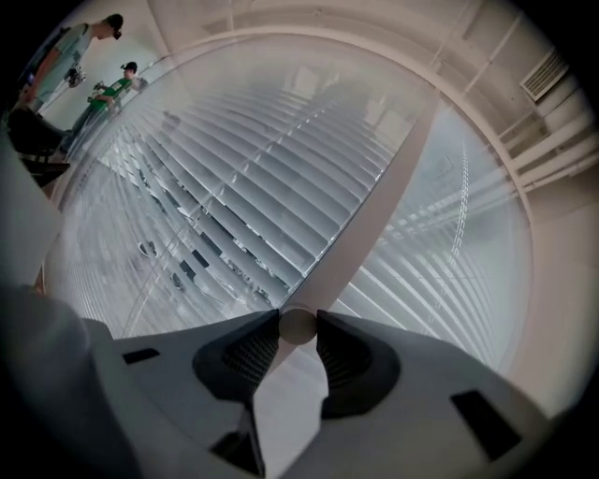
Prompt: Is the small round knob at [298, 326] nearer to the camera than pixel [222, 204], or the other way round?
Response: the small round knob at [298, 326]

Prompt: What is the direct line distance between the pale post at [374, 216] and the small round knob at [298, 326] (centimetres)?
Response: 11.8 centimetres

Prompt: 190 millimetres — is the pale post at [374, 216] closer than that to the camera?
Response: yep

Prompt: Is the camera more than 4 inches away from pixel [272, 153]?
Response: yep

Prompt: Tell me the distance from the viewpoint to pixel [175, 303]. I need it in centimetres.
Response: 12.6 centimetres

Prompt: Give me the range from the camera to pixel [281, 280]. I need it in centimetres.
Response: 14.0 centimetres

